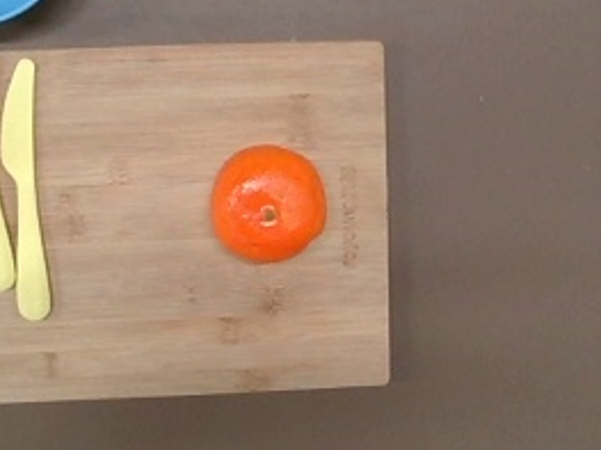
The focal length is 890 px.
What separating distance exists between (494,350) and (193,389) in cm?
21.5

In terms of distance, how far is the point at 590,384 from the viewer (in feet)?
2.131

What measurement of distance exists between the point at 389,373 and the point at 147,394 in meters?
0.169

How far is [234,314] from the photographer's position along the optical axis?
0.608 meters

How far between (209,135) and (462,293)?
0.210 m

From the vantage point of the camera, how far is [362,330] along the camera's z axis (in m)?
0.616

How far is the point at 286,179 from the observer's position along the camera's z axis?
541 mm

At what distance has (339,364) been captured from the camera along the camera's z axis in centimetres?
61.9

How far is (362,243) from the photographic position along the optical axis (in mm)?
605

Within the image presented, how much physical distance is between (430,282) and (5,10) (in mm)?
337

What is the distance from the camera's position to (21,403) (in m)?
0.624

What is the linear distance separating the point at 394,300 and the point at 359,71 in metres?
0.163

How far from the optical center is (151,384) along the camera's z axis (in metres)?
0.614

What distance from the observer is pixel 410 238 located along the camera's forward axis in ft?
2.038

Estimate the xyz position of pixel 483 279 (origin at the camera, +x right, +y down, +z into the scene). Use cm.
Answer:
(12.9, 3.8, 63.0)

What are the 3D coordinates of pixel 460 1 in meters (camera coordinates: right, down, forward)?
(0.109, -0.153, 0.594)

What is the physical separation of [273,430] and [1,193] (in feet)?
0.821

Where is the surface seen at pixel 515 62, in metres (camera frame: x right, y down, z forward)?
(0.148, -0.112, 0.604)
